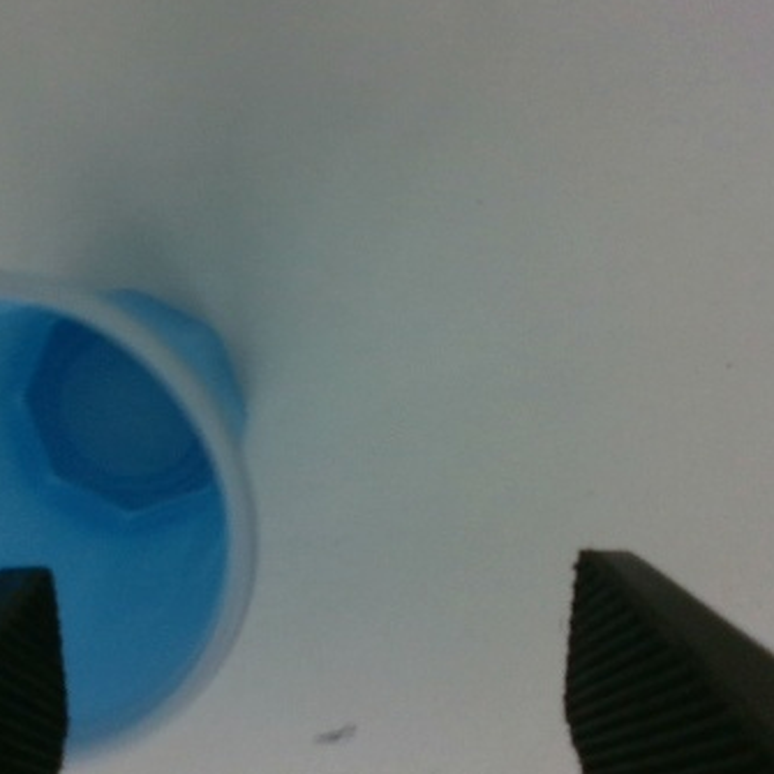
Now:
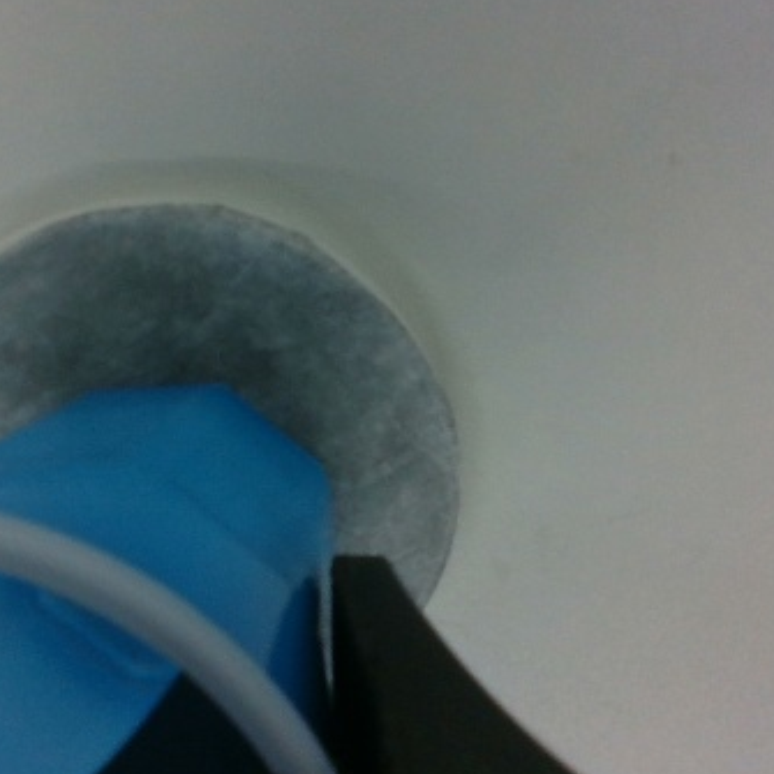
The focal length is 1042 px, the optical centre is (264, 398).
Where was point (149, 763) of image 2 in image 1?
on the gripper
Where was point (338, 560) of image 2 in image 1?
on the gripper
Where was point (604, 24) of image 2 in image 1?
out of view
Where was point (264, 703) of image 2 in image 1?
on the gripper
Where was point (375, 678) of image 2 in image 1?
on the gripper
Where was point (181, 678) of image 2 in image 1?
on the gripper
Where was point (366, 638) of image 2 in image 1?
on the gripper
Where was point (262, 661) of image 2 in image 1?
on the gripper
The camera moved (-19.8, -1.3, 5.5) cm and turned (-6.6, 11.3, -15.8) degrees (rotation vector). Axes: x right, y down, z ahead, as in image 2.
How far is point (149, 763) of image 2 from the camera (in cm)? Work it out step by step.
Same point in image 1: it moves with the camera, so can't triangulate
Estimated depth ≈ 7.8 cm
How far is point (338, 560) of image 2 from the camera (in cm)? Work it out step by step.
Same point in image 1: it moves with the camera, so can't triangulate
Estimated depth ≈ 11.8 cm
